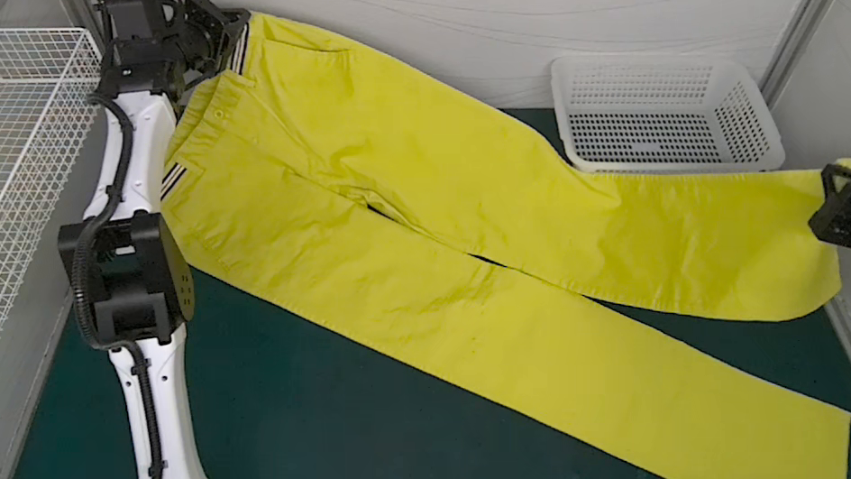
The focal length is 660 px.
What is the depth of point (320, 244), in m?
1.047
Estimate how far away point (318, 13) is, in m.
1.113
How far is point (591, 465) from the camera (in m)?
0.842
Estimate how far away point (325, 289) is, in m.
0.991
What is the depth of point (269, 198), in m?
1.097
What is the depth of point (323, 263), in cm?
102.8
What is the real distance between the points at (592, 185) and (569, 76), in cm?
23.6
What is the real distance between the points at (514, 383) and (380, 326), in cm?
20.7
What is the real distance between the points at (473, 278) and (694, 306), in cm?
32.0
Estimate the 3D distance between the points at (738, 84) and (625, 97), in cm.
19.2
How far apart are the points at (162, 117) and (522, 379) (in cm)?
57.2
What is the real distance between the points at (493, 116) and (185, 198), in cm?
51.4
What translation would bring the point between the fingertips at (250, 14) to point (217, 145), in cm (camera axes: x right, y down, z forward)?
-7.5, 18.6, 9.0
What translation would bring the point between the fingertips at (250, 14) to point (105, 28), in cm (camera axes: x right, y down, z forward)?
-11.8, 6.2, -19.1
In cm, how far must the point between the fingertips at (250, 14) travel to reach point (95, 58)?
23.7
